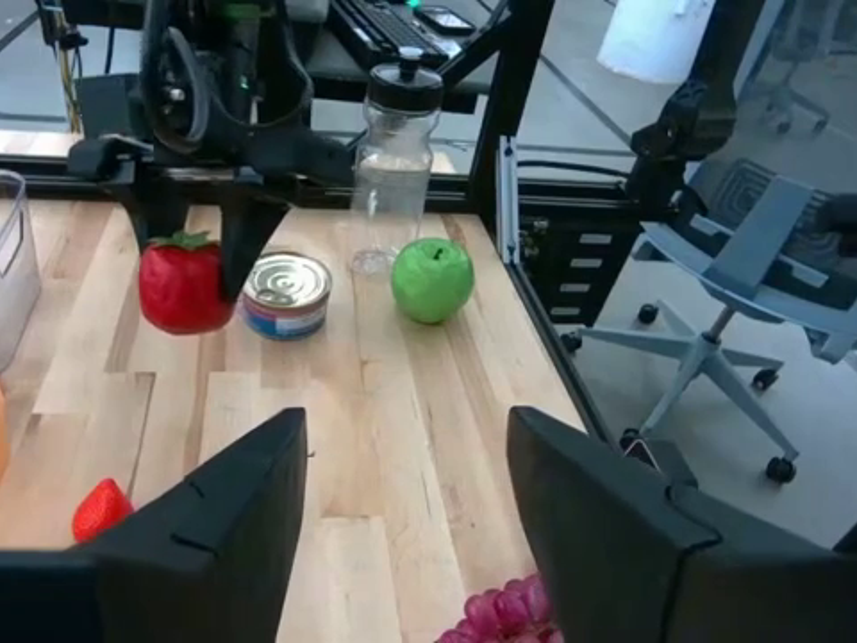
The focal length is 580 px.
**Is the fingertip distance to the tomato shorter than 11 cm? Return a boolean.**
false

